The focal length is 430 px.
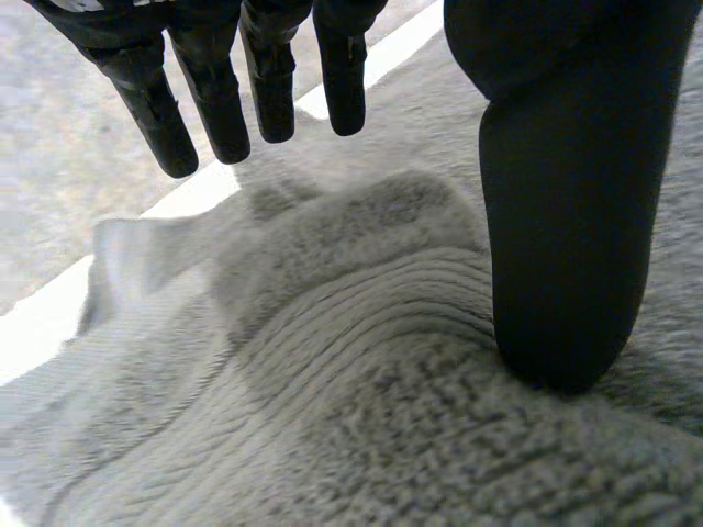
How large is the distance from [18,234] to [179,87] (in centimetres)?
25.2

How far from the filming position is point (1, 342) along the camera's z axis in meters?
0.42

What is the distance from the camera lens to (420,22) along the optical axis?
561 millimetres

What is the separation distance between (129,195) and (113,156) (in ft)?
0.16

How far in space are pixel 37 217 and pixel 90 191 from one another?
0.06 metres

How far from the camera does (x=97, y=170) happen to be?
505 millimetres

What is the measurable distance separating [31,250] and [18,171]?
91mm

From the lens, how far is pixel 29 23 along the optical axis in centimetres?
44.0

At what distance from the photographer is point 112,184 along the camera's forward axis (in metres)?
0.52

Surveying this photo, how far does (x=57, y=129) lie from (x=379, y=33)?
42.5 centimetres

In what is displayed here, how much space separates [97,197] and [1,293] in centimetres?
15.6

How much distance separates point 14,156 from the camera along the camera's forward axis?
467 mm

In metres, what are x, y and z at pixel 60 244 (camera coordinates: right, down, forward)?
(-0.349, -0.027, 0.511)

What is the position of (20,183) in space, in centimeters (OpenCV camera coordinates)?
(-37.1, -9.3, 47.7)

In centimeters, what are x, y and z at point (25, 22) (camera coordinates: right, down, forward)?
(-33.4, -25.1, 43.8)

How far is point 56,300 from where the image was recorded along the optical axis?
431 millimetres

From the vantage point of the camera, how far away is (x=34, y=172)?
479 millimetres

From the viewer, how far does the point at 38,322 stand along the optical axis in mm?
403
